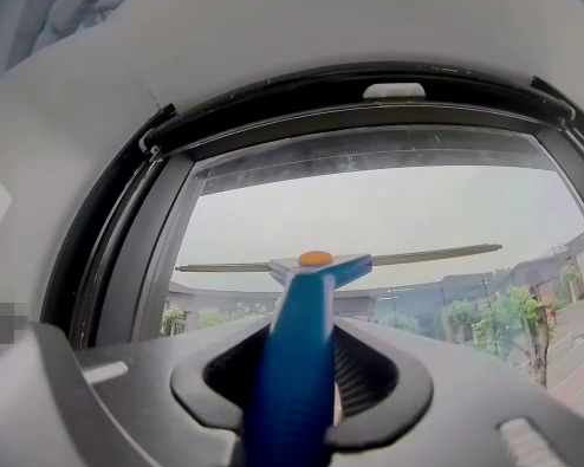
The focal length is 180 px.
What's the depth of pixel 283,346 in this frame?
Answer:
75 millimetres, roughly.
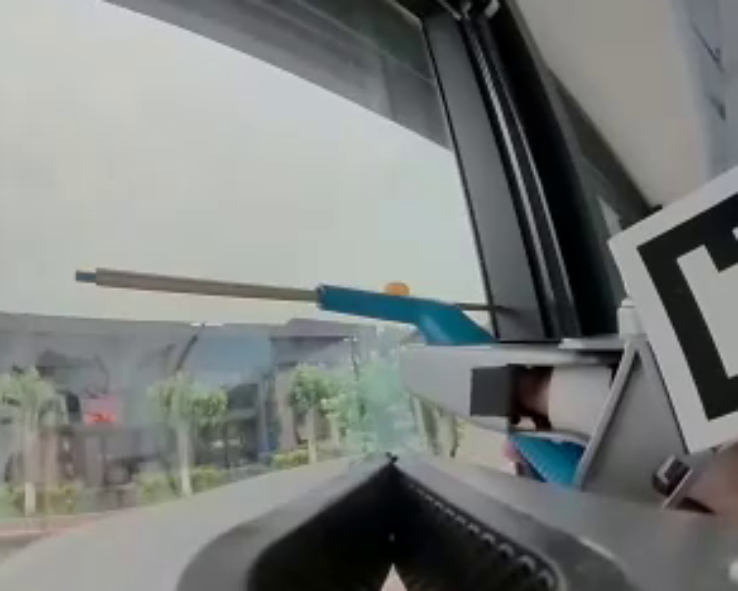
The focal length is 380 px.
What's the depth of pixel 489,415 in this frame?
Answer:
136 millimetres, roughly.
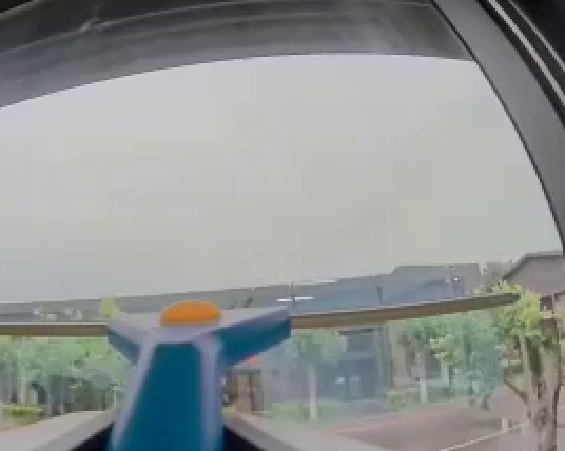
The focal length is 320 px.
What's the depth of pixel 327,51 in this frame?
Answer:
365 millimetres, roughly.
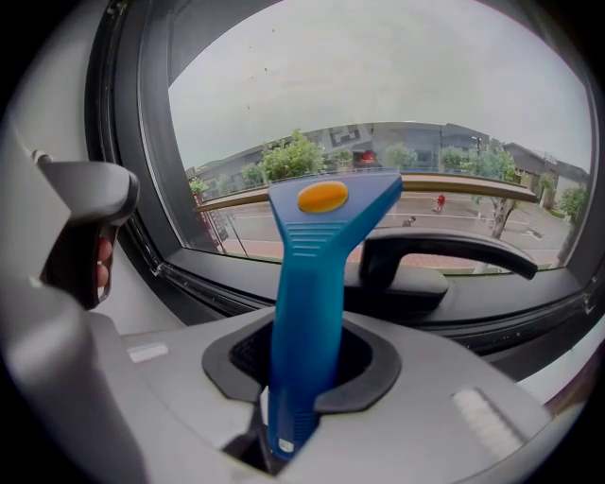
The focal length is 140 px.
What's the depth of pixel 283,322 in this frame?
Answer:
76 millimetres, roughly.
